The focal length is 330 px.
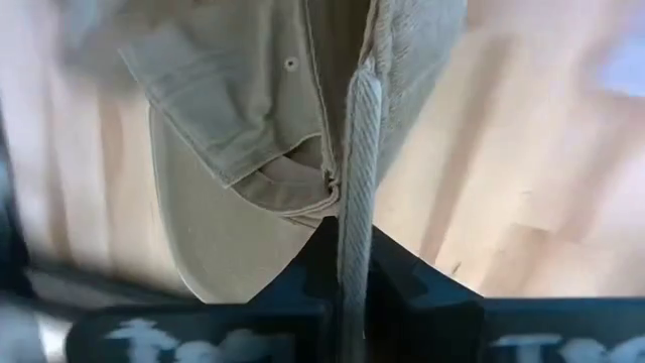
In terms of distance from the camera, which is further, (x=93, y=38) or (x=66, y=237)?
(x=66, y=237)

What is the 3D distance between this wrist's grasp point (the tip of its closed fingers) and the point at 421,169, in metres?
0.171

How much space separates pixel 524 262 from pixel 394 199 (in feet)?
0.405

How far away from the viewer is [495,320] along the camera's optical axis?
3.7cm

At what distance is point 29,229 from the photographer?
0.345 m

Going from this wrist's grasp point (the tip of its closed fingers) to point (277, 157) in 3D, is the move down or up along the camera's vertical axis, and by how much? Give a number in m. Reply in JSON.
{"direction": "up", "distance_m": 0.037}

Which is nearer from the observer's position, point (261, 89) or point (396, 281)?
point (396, 281)

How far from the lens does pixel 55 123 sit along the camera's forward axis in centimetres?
30.1

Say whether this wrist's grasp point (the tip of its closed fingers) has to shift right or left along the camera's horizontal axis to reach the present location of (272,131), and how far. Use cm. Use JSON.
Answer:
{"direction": "left", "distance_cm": 4.8}

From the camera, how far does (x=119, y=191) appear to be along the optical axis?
314 mm

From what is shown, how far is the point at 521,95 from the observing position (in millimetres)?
237

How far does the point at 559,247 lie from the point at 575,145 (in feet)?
0.279

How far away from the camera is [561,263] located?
27.1 cm

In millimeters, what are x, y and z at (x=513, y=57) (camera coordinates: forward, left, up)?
(231, -136, 88)

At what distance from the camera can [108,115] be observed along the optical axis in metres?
0.291

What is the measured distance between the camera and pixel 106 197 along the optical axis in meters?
0.318

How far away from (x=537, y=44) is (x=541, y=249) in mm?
161

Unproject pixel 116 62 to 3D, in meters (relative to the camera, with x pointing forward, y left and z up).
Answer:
(0.273, 0.173, 0.101)

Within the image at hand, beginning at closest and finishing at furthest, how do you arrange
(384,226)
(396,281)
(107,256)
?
(396,281), (384,226), (107,256)

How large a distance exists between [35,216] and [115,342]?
0.413 metres

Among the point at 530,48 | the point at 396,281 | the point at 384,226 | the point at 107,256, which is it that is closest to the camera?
the point at 396,281

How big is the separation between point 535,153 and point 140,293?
1.274 ft

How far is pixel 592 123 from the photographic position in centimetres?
23.7

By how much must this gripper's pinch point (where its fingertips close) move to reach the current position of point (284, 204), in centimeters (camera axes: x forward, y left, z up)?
(13.6, 3.9, 0.2)

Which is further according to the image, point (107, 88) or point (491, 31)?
point (107, 88)

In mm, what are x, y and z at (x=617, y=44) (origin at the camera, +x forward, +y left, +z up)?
(220, -199, 93)
